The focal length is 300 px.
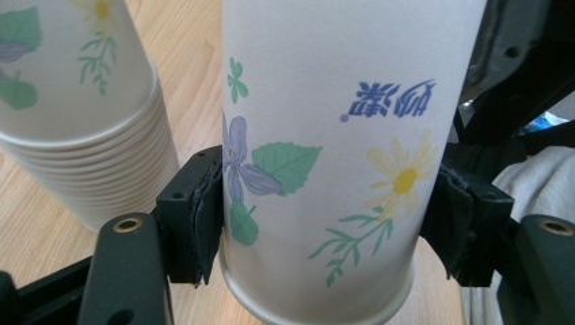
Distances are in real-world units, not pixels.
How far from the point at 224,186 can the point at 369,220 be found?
0.040 metres

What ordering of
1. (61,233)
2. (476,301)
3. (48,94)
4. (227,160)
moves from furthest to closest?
(476,301), (61,233), (48,94), (227,160)

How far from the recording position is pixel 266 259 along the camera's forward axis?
0.250 ft

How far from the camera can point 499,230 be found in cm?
7.3

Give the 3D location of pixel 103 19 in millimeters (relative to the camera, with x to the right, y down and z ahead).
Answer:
(-62, -49, 99)

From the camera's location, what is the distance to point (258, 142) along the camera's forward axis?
2.53 inches

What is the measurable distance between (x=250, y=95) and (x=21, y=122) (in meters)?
0.099

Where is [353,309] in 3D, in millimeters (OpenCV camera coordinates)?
(18, 40, 81)

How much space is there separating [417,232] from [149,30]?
341 millimetres

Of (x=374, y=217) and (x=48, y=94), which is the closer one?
(x=374, y=217)

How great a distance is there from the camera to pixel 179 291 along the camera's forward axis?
181 millimetres

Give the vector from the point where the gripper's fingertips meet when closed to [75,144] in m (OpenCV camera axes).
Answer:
(-0.094, -0.009, 0.005)

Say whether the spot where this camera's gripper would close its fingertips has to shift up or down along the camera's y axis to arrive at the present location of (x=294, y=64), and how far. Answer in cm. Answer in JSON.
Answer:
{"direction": "up", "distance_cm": 2.0}

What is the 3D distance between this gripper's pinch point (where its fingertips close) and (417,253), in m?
0.156

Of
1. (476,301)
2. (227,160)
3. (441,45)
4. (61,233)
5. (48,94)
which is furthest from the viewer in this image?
(476,301)

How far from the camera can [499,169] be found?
27.7 cm

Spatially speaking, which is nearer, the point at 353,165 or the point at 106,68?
the point at 353,165

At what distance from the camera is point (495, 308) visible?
0.197m

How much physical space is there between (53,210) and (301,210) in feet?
0.677

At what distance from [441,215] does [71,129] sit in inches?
5.25

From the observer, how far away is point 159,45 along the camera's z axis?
0.305 meters

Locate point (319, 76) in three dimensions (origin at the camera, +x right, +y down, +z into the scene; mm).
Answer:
(6, -16, 54)

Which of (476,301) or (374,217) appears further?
(476,301)

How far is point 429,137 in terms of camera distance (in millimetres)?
63

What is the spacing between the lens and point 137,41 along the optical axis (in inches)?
4.78

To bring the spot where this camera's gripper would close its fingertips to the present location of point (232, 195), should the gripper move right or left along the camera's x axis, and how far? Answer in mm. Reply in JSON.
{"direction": "left", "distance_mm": 24}

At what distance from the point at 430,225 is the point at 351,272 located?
3.3 cm
